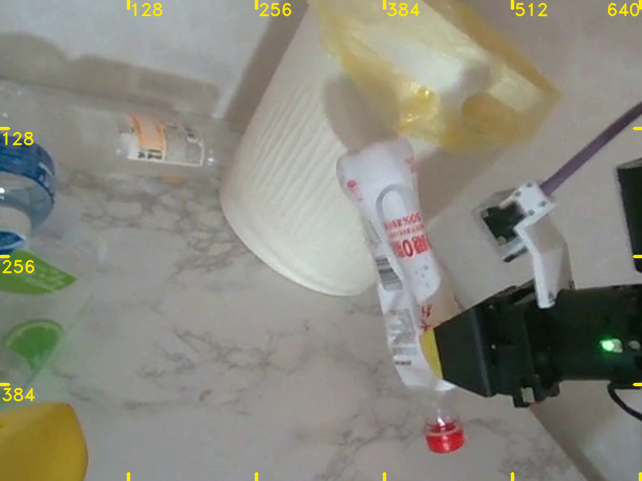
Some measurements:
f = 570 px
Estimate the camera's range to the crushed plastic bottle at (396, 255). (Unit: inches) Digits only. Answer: 15.6
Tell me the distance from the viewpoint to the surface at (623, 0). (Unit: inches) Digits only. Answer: 26.2
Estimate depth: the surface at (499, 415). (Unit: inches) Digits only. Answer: 25.2
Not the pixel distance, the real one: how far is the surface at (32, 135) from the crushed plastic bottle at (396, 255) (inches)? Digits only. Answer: 11.9
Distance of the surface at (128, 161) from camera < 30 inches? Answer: Yes
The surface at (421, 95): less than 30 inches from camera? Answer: Yes
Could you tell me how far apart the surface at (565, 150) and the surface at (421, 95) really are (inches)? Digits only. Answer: 13.4
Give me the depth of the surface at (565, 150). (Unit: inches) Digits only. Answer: 28.1
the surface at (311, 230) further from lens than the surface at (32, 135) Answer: Yes
